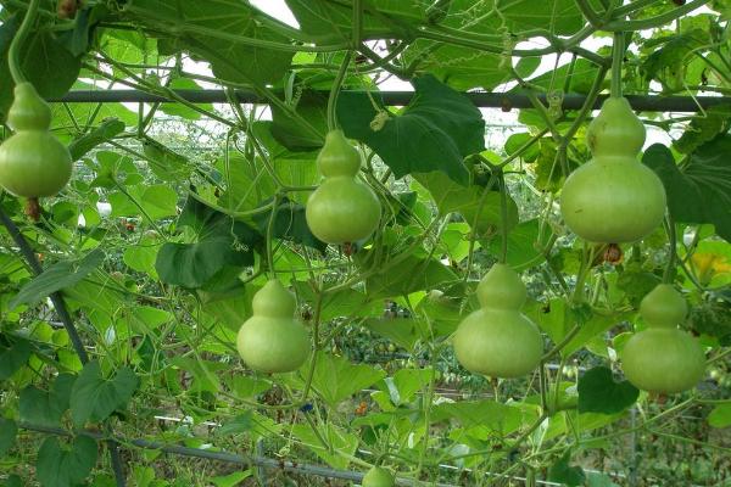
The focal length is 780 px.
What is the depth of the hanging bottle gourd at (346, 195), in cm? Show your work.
Endpoints: (343, 132), (317, 239)
Actual span ≈ 8.9 cm
Span in the image = sqrt((343 - 317)^2 + (239 - 132)^2) = 110 px
Depth = focal length * actual span / span in the image = 780 * 8.9 / 110 = 63.1 cm
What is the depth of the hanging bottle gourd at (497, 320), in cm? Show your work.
Endpoints: (497, 263), (497, 377)
Actual span ≈ 10.8 cm
Span in the image = 377 - 263 = 114 px
Depth = focal length * actual span / span in the image = 780 * 10.8 / 114 = 73.9 cm
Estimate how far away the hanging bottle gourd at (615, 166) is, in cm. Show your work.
Endpoints: (613, 97), (613, 243)
Actual span ≈ 10.5 cm
Span in the image = 243 - 97 = 146 px
Depth = focal length * actual span / span in the image = 780 * 10.5 / 146 = 56.1 cm
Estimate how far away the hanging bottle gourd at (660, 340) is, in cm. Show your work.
Endpoints: (662, 283), (662, 394)
Actual span ≈ 10.5 cm
Span in the image = 394 - 283 = 111 px
Depth = focal length * actual span / span in the image = 780 * 10.5 / 111 = 73.8 cm
